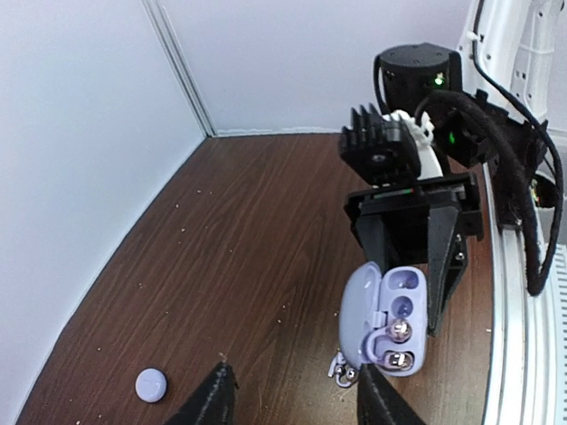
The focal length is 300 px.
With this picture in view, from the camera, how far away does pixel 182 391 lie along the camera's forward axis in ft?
1.139

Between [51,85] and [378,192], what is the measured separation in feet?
2.054

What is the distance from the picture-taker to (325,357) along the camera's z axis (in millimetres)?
338

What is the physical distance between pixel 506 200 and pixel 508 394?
0.961 feet

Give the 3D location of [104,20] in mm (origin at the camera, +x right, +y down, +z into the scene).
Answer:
(-412, -441, 522)

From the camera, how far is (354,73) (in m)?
0.611

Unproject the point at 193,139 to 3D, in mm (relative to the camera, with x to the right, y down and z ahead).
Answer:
(-263, -212, 844)

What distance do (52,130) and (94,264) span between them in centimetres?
29.7

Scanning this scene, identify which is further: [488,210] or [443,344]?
[488,210]

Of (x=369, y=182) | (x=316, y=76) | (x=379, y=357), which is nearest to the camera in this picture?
(x=379, y=357)

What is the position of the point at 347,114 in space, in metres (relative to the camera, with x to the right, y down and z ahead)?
(0.152, -0.235, 0.693)

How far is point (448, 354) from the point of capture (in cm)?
29.2

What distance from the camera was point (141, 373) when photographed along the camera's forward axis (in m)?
0.358

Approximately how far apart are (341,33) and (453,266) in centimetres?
55.2

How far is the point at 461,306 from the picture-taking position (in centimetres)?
32.6

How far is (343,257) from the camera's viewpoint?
435 millimetres

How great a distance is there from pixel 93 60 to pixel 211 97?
0.354 metres

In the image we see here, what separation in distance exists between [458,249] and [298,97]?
0.617 meters

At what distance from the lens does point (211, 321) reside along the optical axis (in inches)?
16.43

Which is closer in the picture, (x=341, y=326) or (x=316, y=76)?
(x=341, y=326)

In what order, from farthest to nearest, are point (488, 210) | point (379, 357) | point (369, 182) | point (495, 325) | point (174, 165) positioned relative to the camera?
point (174, 165), point (488, 210), point (495, 325), point (369, 182), point (379, 357)

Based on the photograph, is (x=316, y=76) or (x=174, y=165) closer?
(x=316, y=76)

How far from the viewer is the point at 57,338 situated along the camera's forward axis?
1.530 ft
